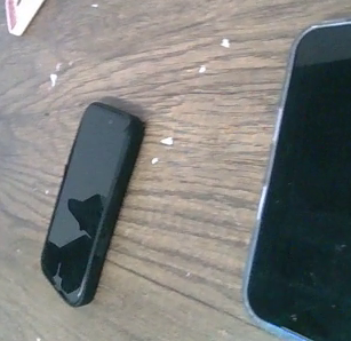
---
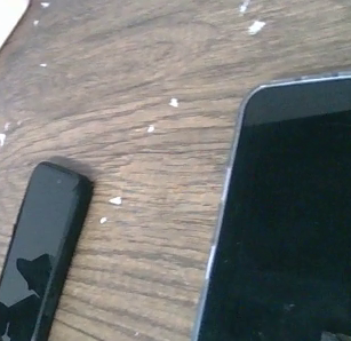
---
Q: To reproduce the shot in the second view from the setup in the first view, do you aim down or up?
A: Up
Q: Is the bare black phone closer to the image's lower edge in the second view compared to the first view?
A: Yes
